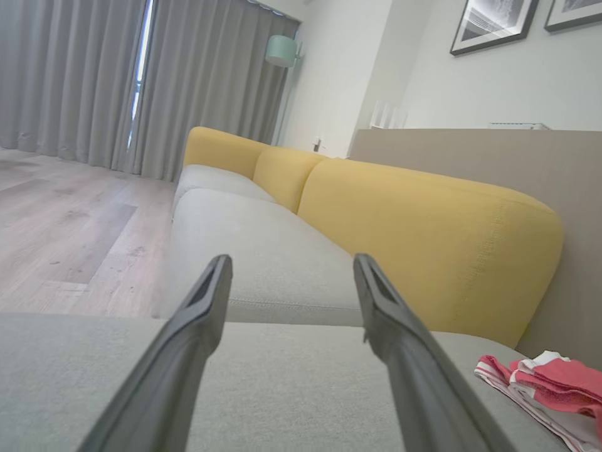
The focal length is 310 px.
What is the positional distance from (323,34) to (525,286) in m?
2.680

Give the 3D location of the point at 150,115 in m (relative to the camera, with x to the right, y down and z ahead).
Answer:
(-1.536, -1.134, 3.110)

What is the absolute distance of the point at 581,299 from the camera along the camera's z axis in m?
0.749

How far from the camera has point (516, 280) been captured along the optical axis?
0.740 m

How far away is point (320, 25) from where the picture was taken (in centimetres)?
280.4

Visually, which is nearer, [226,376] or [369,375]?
[226,376]

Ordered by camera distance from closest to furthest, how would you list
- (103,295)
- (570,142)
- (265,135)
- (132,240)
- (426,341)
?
1. (426,341)
2. (570,142)
3. (103,295)
4. (132,240)
5. (265,135)

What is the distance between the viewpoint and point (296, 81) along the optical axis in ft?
10.393

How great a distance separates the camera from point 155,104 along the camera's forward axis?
3.104 m

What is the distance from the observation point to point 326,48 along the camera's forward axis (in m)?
2.563

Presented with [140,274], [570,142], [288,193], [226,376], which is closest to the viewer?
[226,376]

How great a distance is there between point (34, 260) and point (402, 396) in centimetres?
141.8

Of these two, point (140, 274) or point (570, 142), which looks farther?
point (140, 274)

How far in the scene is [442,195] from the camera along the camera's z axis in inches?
33.21

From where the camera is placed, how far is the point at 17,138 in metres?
2.742

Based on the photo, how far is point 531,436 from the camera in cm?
32.7

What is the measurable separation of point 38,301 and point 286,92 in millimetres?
3101

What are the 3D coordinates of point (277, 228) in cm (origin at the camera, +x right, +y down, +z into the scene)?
(-7.9, 0.8, 102.0)

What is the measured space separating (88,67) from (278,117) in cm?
190.7

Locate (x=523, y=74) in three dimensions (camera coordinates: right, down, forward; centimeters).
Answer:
(90.7, -61.8, 127.1)

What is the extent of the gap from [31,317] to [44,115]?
3.441m

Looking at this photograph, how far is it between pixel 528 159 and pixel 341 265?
2.185 ft

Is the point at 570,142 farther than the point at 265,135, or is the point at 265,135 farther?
the point at 265,135
